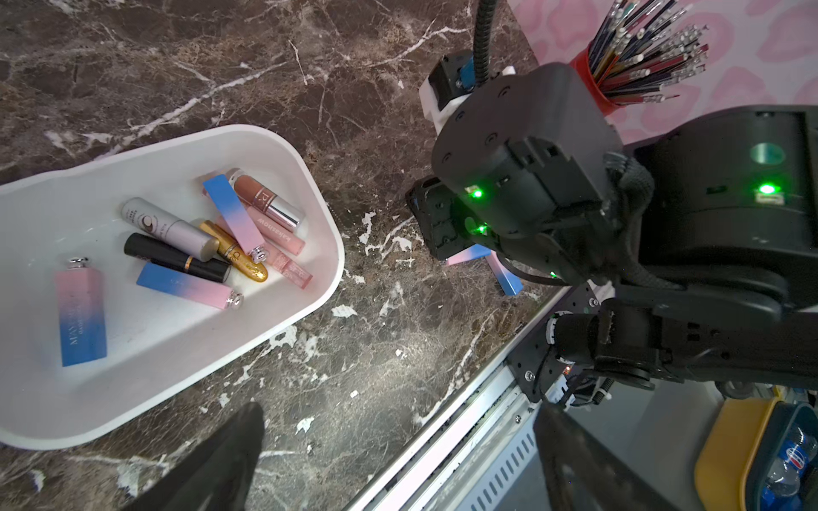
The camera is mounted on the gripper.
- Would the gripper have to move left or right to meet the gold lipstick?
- Left.
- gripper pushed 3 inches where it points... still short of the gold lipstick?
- Yes.
